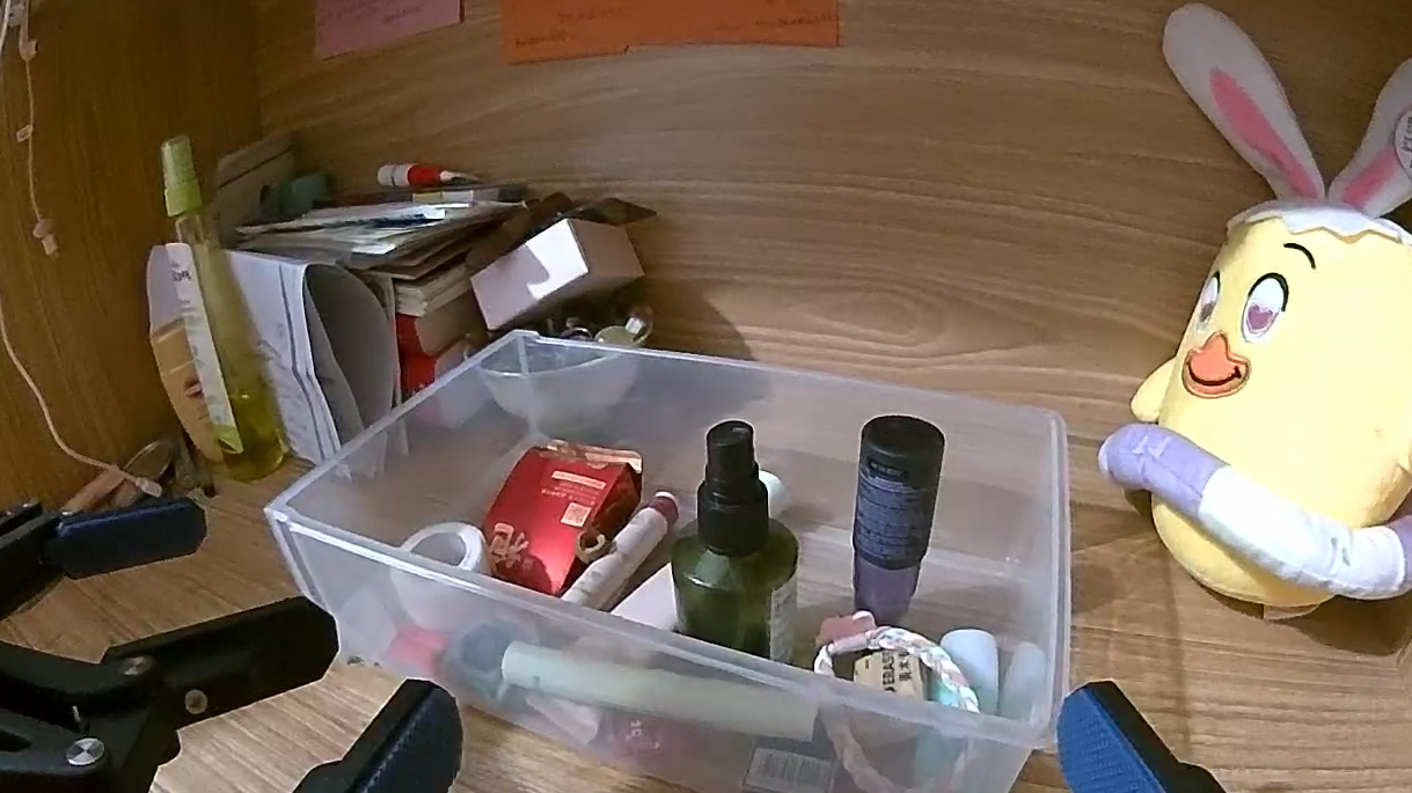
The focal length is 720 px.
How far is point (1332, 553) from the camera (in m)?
0.185
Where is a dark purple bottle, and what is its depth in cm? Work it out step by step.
Location: (899, 450)
Edge pixels: (854, 516), (931, 524)
Apparent size = √((931 − 854)² + (524 − 516)²) = 77 px
Real size ≈ 2.4 cm
Distance = focal length × real size / apparent size = 720 × 2.4 / 77 = 22.4 cm
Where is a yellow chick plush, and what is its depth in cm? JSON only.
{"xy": [1286, 435], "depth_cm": 20.8}
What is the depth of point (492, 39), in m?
0.361
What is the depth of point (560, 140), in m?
0.389
